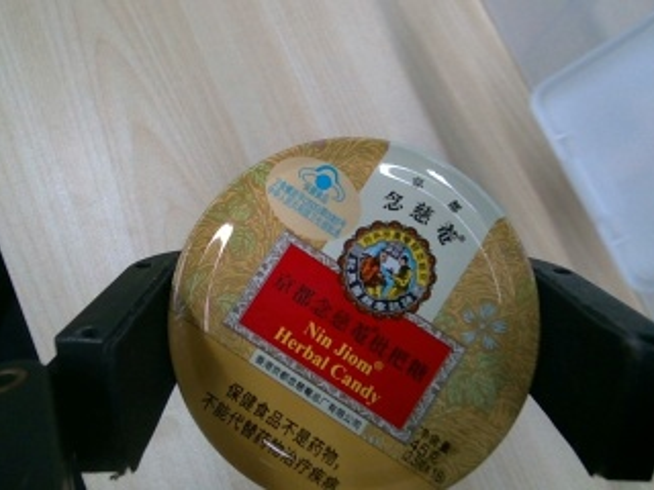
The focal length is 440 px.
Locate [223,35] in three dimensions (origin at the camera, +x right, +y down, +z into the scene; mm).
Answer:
(-44, -90, 188)

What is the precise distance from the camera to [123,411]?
6.6 centimetres

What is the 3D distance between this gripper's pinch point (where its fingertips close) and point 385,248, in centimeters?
3.5

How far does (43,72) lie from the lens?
17.9cm

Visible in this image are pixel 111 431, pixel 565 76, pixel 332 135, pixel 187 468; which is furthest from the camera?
pixel 332 135

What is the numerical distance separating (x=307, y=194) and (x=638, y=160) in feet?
0.350

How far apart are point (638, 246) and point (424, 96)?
99mm

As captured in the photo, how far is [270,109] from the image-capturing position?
185mm

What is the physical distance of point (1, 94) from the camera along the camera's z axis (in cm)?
17.6

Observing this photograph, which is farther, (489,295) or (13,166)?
(13,166)

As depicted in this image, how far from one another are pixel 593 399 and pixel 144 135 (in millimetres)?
173

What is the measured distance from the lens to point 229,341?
79 mm

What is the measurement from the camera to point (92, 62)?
0.181 meters

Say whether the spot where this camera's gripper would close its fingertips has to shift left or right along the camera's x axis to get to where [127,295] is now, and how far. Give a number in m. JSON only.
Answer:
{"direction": "left", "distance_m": 0.037}

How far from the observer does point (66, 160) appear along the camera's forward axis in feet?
0.572

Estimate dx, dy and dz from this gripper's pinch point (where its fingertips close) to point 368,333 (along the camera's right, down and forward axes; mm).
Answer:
(6, 7, -33)

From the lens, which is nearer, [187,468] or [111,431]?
[111,431]

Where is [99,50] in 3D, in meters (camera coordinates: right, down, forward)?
(-0.097, -0.083, 0.182)

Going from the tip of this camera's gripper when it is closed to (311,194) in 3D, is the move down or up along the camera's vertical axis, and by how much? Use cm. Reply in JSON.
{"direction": "up", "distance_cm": 1.8}

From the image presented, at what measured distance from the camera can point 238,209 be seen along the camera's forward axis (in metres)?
0.080

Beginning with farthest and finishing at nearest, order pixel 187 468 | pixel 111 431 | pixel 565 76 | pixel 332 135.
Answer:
pixel 332 135 → pixel 187 468 → pixel 565 76 → pixel 111 431

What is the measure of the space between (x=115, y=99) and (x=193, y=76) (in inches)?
1.33

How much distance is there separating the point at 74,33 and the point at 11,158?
2.35 inches

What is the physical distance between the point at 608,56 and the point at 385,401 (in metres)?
0.116

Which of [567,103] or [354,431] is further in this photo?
[567,103]

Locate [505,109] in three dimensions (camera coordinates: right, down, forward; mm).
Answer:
(76, -58, 194)

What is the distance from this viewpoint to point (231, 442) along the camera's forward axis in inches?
3.13
